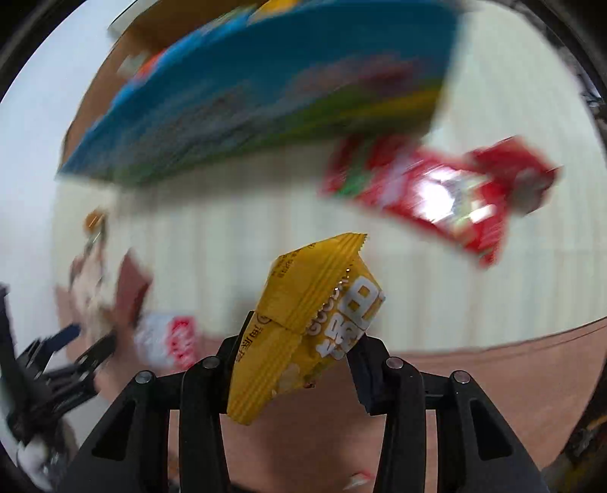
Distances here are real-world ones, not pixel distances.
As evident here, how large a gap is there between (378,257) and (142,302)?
23.9cm

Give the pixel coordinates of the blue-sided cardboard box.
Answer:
[266, 95]

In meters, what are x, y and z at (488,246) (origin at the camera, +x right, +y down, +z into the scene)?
(0.126, -0.008, 0.122)

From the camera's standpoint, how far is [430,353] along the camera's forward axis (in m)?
0.134

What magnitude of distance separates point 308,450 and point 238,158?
261mm

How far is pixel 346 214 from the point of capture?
0.150 meters

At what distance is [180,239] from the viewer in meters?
0.190

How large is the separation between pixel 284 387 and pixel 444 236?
12.9 cm

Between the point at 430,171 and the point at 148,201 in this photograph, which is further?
the point at 148,201

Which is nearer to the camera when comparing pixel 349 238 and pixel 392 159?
pixel 349 238

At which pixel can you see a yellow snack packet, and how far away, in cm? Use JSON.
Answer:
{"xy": [304, 326], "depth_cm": 6.8}

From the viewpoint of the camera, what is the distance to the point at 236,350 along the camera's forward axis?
81 mm

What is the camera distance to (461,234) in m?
0.128

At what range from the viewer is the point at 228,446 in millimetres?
182

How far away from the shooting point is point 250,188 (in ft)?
0.556

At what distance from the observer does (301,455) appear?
160 mm

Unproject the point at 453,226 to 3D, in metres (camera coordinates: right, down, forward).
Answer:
(0.099, -0.021, 0.129)

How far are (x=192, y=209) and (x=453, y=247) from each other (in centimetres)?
20.5

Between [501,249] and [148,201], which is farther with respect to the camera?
[148,201]
